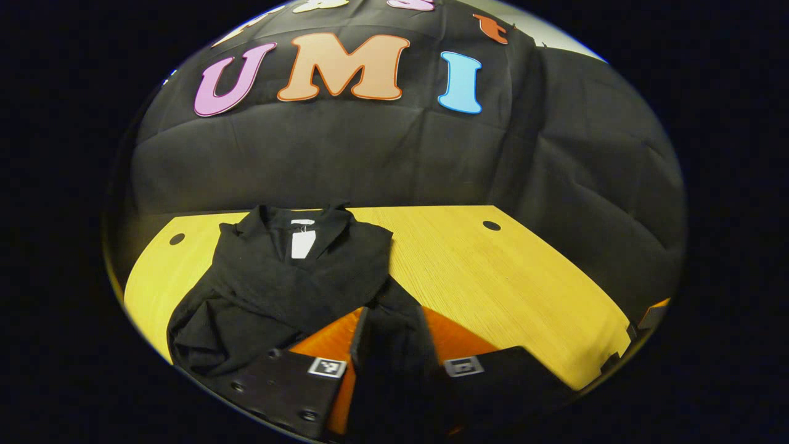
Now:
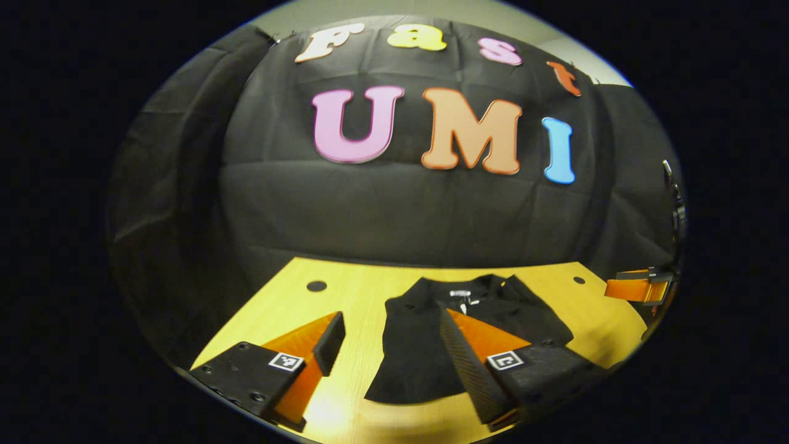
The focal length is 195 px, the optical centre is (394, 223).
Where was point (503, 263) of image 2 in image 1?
[389, 201]
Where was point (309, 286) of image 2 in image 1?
[171, 240]
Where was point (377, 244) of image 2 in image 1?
[237, 191]
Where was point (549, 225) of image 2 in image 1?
[442, 158]
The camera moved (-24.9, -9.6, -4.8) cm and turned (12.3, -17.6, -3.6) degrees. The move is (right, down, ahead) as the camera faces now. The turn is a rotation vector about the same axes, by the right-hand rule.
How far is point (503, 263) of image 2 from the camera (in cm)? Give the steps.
Same point in image 1: (389, 201)
Lens distortion: too large to triangulate
Depth by eye: about 62.5 cm
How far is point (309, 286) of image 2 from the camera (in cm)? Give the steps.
Same point in image 1: (171, 240)
Lens distortion: too large to triangulate
Depth by eye: about 42.5 cm
